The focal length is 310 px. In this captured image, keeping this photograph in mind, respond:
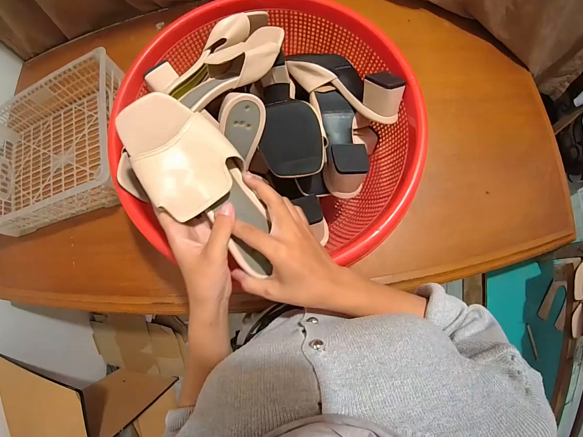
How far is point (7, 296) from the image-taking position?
1.791ft

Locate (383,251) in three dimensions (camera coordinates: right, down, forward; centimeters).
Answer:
(17.3, 6.3, 56.8)

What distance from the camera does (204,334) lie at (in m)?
0.30

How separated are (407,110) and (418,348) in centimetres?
32.2

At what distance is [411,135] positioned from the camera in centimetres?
39.8

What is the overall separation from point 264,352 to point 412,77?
39.3 cm

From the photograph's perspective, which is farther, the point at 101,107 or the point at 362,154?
the point at 101,107

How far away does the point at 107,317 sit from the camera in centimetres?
113.3

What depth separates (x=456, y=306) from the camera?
1.090 feet

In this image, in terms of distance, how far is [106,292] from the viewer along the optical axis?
0.56m

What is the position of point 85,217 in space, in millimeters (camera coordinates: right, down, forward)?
(-457, 7, 588)

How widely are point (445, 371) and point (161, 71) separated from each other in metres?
0.51

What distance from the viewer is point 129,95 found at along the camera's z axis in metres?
0.40

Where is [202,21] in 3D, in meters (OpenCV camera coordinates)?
(-0.144, -0.331, 0.433)

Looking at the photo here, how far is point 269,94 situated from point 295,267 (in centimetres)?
32.2

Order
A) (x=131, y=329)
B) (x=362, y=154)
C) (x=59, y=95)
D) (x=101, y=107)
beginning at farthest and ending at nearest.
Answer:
(x=131, y=329)
(x=59, y=95)
(x=101, y=107)
(x=362, y=154)

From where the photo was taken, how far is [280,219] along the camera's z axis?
0.30 metres

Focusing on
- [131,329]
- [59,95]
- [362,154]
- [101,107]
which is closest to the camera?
[362,154]

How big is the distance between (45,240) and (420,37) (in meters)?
1.05

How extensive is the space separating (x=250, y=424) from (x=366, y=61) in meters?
0.52

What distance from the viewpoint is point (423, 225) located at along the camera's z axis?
0.57 meters
